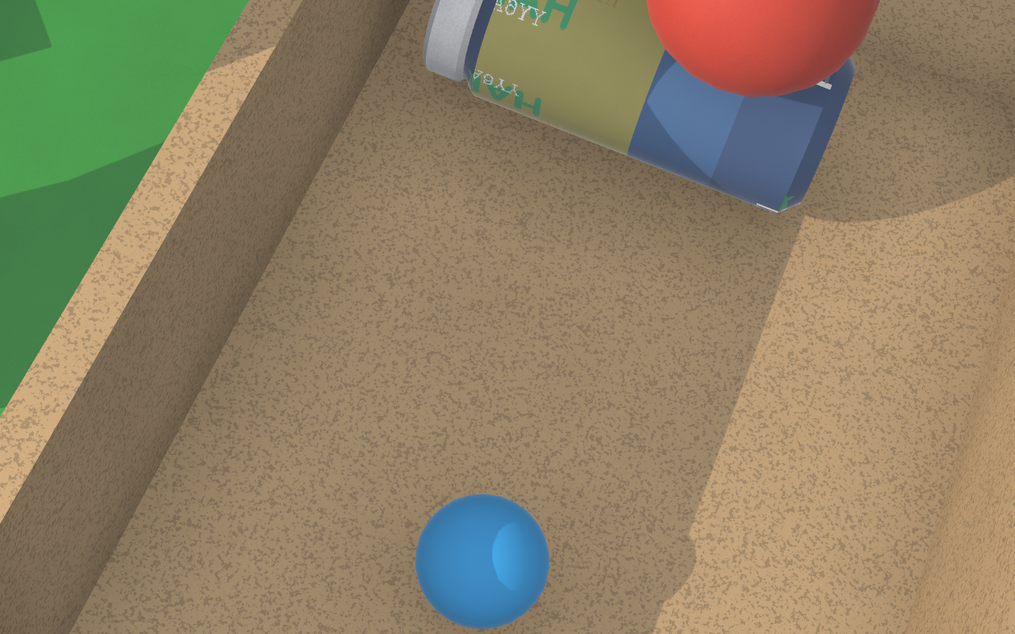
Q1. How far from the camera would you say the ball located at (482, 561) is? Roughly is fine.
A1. Approx. 54 cm

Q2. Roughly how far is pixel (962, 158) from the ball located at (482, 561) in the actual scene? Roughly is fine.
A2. Approx. 25 cm

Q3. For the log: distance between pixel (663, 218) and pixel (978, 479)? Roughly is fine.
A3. Approx. 15 cm

